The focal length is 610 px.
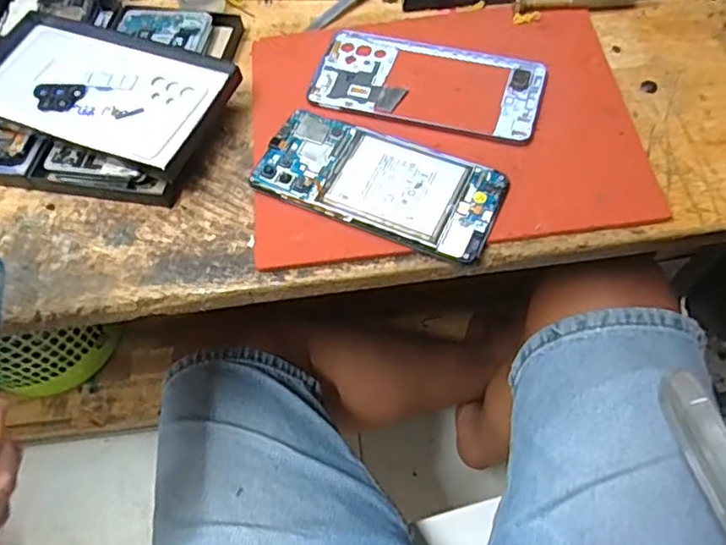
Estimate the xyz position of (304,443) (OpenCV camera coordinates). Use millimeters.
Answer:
(-51, 150, 538)

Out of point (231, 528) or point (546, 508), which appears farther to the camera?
point (231, 528)

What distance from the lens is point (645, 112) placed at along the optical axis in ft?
1.350

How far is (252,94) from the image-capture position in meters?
0.445

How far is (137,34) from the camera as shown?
467 mm

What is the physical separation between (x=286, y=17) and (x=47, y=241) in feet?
0.804

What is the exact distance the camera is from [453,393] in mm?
770

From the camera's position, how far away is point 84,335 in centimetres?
87.1

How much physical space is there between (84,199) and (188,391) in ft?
0.709

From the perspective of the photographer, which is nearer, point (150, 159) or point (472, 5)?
point (150, 159)

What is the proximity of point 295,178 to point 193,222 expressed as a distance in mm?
73

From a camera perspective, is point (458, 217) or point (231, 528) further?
point (231, 528)

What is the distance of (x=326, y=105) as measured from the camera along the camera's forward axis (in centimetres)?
42.7

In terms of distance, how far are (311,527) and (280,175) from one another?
275 millimetres

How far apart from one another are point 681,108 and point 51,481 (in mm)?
1035

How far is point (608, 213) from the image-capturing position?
0.373m

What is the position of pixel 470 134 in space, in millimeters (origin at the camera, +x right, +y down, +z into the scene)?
(72, -92, 410)

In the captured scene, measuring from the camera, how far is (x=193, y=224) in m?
0.400

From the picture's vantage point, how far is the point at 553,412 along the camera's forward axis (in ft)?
1.431

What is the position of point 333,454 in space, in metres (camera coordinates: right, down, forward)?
(-0.026, 0.161, 0.544)

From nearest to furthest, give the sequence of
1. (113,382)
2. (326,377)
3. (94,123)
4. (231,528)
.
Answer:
(94,123) < (231,528) < (326,377) < (113,382)

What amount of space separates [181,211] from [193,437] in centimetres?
21.6

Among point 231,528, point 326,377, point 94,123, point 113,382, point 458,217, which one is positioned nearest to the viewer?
point 458,217
